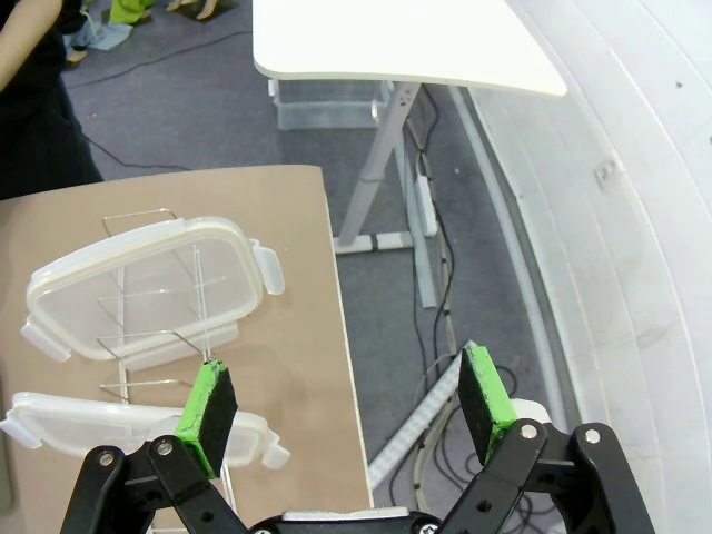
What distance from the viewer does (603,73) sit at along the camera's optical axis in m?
0.914

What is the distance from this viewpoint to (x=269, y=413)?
0.359m

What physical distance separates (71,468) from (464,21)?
3.260 ft

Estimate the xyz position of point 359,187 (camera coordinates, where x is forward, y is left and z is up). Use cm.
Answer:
(103.9, 0.2, 22.2)

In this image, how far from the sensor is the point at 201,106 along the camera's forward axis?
5.130ft

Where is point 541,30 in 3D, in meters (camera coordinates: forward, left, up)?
(1.104, -0.612, 0.821)

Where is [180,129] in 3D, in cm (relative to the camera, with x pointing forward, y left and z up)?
(149.1, 74.6, 59.2)

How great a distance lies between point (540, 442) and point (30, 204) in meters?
0.593

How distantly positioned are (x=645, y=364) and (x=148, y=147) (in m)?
1.901

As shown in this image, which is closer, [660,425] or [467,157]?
[660,425]

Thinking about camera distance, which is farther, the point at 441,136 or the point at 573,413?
the point at 441,136

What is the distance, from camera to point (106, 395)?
0.333 metres

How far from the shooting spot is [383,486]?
106.7 centimetres

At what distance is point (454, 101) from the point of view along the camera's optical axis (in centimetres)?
181.3

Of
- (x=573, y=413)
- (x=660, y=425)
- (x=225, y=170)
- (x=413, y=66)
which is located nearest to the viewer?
(x=225, y=170)

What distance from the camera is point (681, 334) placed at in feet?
2.619

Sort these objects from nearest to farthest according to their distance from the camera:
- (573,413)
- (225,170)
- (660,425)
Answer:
1. (225,170)
2. (660,425)
3. (573,413)

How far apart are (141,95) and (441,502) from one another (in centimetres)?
201.7

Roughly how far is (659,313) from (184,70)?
211.6cm

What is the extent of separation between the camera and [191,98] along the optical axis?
5.176ft

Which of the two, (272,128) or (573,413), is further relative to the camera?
(272,128)

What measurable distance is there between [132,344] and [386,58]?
0.570 metres

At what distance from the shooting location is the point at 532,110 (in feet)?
4.184
